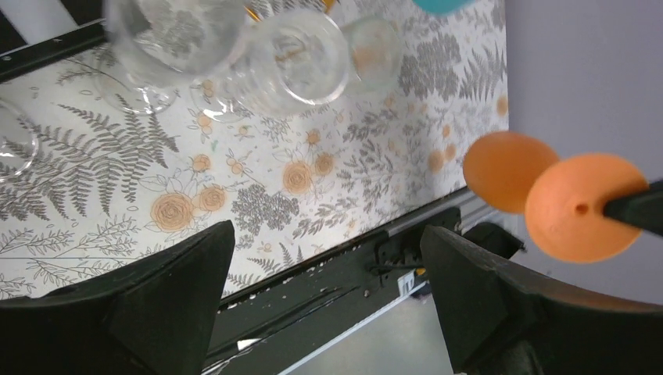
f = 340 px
### Could you figure out which of the spot at pixel 556,148 and the spot at pixel 64,97 is farther away? Format: JSON
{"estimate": "spot at pixel 556,148"}

### How far is the spot at pixel 36,351 from the spot at pixel 64,97? Give it in mm. Format: JSON
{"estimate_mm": 307}

### I'd like to know which is nearer the camera: the spot at pixel 195,227 or the spot at pixel 536,33. Format: JSON
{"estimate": "spot at pixel 195,227"}

### What's the length of the vector from the spot at pixel 556,148 to the spot at pixel 532,338? Give it in mm. Format: JSON
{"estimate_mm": 708}

### If I'm looking through this camera, how far away is the spot at pixel 532,338? Give it in mm. Format: JSON
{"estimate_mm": 69}

### Between the spot at pixel 536,33 and the spot at pixel 195,227, how far is it? Give it in mm. Format: JSON
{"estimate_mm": 668}

### How far into the scene is the spot at pixel 396,68, counting from the camera? Give it in mm. Format: JSON
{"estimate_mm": 340}

